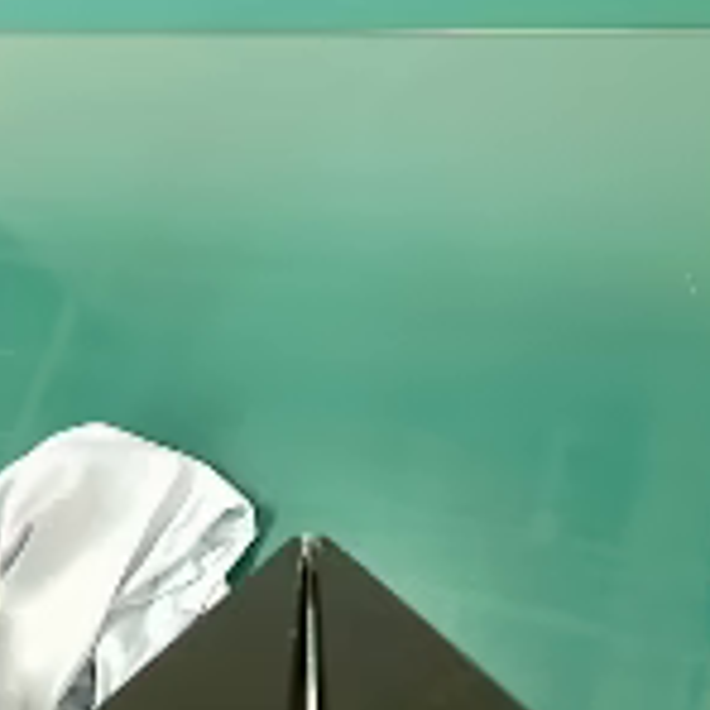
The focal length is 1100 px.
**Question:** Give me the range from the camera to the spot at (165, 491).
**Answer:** About 552 millimeters.

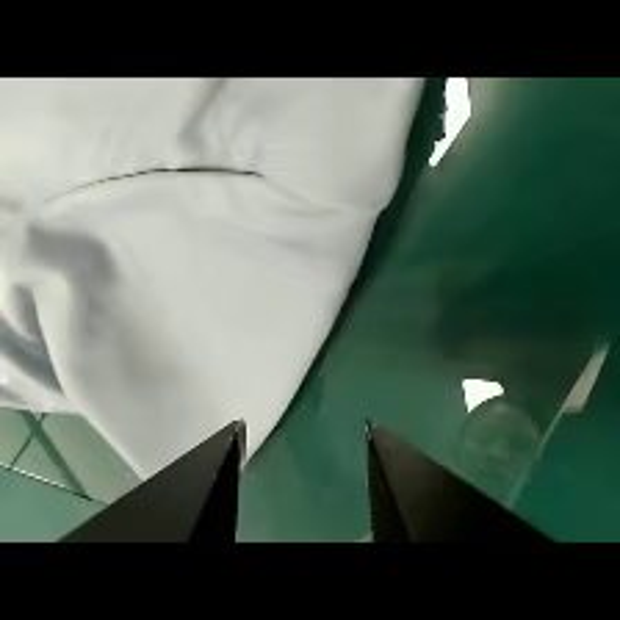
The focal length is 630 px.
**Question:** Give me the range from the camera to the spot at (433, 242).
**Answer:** About 133 millimeters.

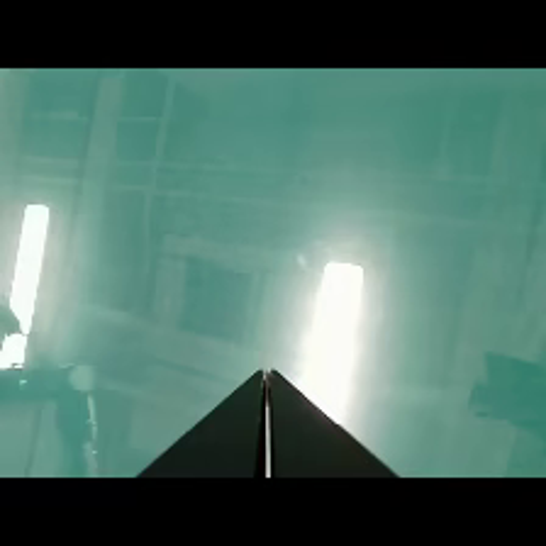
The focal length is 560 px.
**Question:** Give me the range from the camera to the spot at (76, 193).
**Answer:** About 495 millimeters.

